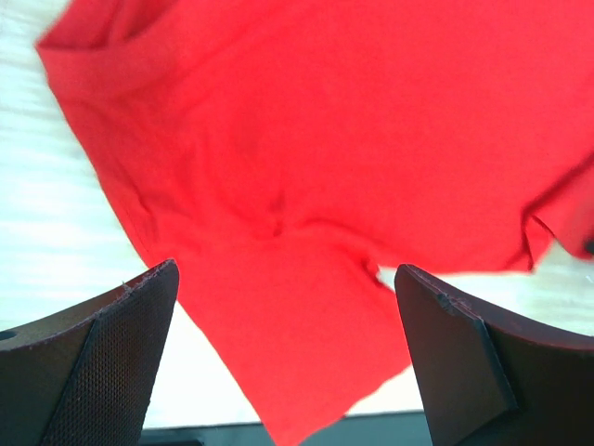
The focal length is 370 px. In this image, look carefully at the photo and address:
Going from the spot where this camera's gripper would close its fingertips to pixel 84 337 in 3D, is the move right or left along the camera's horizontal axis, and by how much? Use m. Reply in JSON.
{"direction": "left", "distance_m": 0.044}

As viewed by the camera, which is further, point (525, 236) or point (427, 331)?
point (525, 236)

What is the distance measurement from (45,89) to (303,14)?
0.595 ft

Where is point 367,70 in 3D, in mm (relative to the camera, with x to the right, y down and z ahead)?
(55, -122, 286)

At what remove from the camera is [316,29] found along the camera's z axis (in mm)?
268

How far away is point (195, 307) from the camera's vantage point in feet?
0.959

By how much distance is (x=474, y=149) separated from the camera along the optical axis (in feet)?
1.089

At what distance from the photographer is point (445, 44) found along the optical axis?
29.9 centimetres

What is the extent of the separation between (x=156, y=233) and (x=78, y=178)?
0.063 m

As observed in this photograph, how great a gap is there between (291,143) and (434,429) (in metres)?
0.219

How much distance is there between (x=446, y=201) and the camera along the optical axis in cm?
33.7

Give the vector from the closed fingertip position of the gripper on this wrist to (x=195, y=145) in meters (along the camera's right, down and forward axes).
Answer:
(-0.071, -0.076, 0.113)

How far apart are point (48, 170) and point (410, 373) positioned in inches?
14.39

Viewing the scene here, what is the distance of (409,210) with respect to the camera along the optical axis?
1.073 ft

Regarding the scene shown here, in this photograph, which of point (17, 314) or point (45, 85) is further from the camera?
point (17, 314)

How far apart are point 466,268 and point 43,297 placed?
366 millimetres

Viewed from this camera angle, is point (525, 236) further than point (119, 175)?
Yes

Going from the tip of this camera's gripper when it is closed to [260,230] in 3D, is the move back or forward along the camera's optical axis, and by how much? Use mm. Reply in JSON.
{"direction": "forward", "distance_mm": 142}

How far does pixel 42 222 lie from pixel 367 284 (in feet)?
0.852

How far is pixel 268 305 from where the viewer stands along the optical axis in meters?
0.310

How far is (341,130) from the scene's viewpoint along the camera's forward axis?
29.2cm

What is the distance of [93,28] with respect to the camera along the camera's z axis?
0.757 feet

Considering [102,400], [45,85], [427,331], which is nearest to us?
[102,400]

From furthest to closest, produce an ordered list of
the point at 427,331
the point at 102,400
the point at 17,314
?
the point at 17,314, the point at 427,331, the point at 102,400

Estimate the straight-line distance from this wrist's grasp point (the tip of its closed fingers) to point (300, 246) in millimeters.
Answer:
157

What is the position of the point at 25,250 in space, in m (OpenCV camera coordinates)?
(-0.187, 0.017, 0.248)

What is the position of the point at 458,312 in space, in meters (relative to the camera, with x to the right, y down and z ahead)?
(0.042, 0.023, 0.094)
